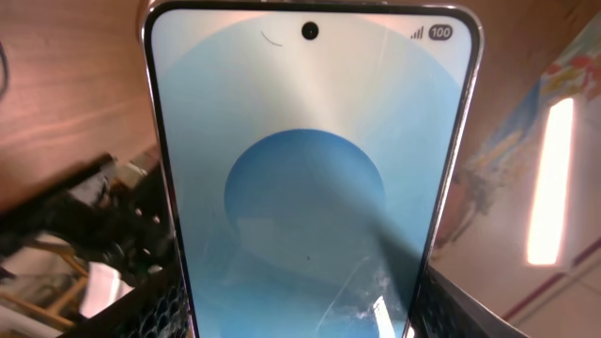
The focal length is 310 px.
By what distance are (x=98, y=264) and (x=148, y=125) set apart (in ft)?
1.136

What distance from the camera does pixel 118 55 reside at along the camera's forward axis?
0.462 metres

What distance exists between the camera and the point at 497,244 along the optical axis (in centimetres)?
232.0

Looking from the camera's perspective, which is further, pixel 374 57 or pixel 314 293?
pixel 314 293

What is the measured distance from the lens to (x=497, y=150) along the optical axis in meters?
2.287

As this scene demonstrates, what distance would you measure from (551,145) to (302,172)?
257.3 cm

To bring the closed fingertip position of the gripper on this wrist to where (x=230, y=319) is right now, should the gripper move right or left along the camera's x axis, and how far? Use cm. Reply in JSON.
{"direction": "left", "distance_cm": 2.1}

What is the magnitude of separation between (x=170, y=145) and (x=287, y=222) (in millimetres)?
35

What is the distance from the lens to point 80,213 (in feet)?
1.525

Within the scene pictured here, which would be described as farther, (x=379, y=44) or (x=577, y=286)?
(x=577, y=286)

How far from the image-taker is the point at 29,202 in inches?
17.45

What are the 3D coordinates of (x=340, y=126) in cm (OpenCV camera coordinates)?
(0.9, -1.0, 7.0)

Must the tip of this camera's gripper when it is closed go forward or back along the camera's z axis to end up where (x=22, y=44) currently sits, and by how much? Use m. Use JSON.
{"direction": "forward", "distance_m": 0.216}

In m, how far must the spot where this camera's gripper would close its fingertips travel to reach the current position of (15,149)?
0.453

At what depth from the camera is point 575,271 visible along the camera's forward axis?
194.2cm

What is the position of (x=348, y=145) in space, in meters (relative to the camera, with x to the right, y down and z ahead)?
(0.011, -0.006, 0.071)

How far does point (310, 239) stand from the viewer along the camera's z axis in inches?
3.22

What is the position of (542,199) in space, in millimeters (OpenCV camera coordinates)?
(1636, 202, 2045)

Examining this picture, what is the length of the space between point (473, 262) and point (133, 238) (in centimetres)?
268.7

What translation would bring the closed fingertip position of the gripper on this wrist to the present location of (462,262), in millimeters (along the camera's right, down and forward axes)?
(1357, 745, 2449)

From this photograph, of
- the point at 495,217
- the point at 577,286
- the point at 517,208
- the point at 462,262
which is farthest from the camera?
the point at 462,262

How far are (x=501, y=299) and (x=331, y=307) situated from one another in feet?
9.022

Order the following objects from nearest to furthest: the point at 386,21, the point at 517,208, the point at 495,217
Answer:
the point at 386,21, the point at 517,208, the point at 495,217

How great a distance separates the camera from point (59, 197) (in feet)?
1.554

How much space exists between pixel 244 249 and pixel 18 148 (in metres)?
0.451

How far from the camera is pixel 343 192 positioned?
3.00 inches

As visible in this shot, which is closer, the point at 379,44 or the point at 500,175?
the point at 379,44
